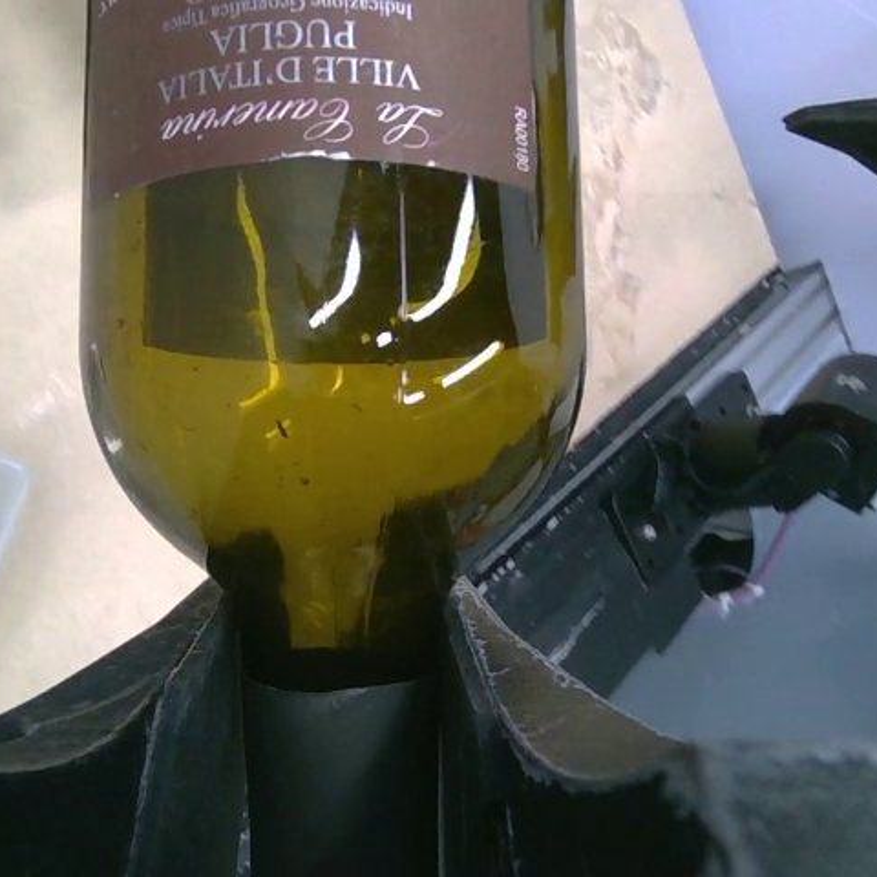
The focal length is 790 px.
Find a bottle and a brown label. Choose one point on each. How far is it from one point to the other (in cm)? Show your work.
Bottle: at (335, 324), depth ≈ 8.8 cm
Brown label: at (232, 81), depth ≈ 8.7 cm
Offset in the image plane ≈ 2.9 cm
Depth offset = 8.8 − 8.7 = 0.1 cm
Distance = √(offset in the image plane² + depth offset²) = √(2.9² + 0.1²) = 2.9 cm
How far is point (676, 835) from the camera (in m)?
0.032
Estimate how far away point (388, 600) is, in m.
0.103
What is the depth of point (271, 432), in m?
0.091
